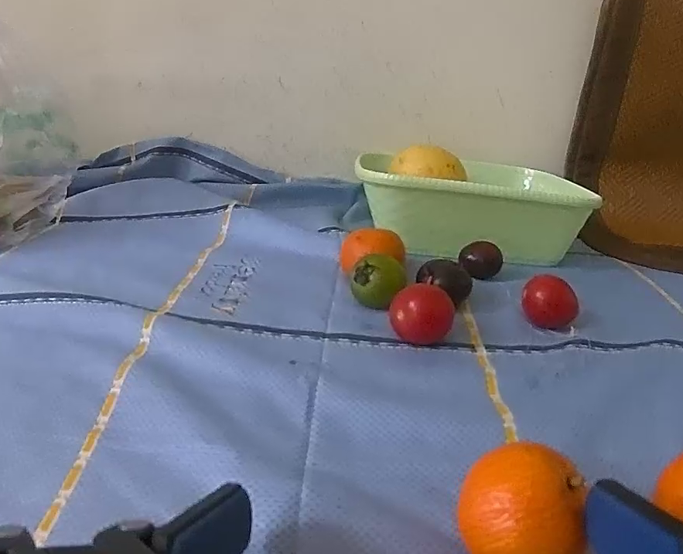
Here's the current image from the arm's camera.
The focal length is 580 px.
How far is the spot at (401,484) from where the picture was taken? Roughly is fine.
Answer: 18 cm
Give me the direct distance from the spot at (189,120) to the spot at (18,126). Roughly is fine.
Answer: 15 cm
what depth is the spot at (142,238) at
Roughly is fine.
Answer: 38 cm
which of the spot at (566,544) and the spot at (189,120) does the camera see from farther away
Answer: the spot at (189,120)
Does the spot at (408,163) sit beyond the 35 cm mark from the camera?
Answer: yes
